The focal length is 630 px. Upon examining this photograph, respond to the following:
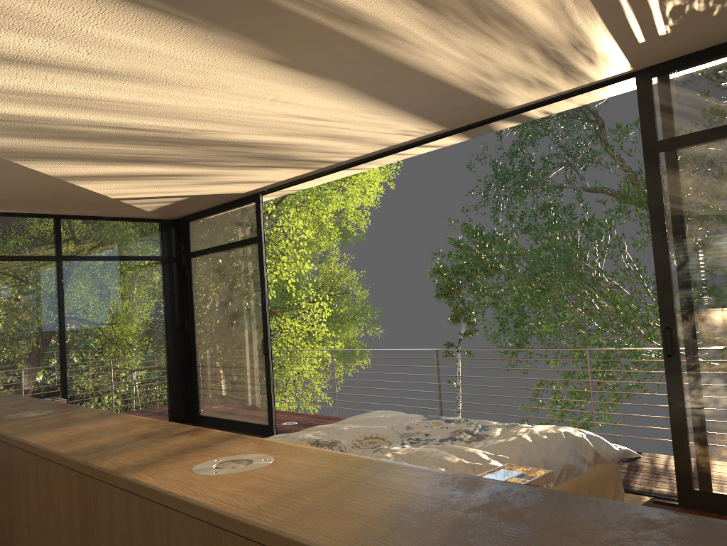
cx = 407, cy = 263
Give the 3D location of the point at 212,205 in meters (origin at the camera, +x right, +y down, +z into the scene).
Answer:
(-2.17, -0.64, 6.99)

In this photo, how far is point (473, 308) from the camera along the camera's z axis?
80.6ft

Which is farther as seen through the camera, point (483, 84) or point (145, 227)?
point (145, 227)

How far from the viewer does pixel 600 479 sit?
2735 millimetres

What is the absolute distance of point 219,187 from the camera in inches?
215

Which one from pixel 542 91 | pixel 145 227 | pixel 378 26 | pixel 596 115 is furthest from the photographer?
pixel 596 115

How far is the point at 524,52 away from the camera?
9.03 ft

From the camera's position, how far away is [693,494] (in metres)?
3.43

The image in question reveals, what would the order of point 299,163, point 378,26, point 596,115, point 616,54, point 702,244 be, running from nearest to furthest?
point 378,26 < point 616,54 < point 702,244 < point 299,163 < point 596,115

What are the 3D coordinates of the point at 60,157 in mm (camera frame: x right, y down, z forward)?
(-1733, -530, 3137)

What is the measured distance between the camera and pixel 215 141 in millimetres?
3437

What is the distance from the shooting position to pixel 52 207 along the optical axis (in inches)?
230

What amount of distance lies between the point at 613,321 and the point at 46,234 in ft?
22.4

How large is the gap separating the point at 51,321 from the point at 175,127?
189 inches

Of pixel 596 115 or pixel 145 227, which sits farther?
pixel 596 115

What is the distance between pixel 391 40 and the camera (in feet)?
7.33

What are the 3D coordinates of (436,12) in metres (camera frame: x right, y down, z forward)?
(0.10, -0.81, 2.03)

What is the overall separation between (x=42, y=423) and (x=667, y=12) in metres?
2.65

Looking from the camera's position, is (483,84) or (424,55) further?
(483,84)

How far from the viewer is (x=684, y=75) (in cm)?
345

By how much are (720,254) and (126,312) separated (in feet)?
20.7

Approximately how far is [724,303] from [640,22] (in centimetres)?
157

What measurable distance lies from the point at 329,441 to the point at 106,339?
5.06 m
